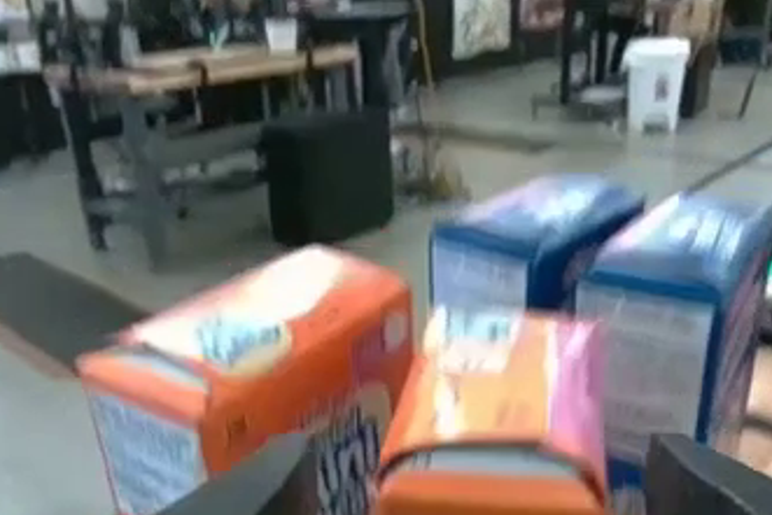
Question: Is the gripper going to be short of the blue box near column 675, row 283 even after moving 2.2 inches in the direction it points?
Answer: yes

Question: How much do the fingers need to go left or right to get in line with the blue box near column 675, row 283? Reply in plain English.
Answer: 2.1 inches right to line up with the blue box near column 675, row 283.

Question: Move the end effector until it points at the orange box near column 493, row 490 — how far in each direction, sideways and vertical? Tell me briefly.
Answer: Approximately 0.0 inches right and 0.3 inches down.

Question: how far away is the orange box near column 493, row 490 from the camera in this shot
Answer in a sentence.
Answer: It's 4.6 inches away.

